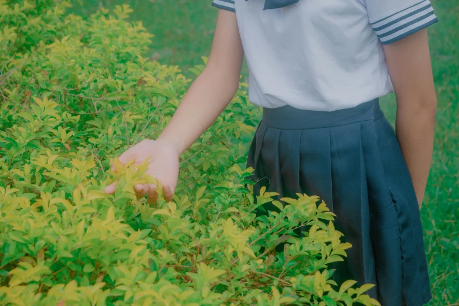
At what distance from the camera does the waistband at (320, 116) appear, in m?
1.55
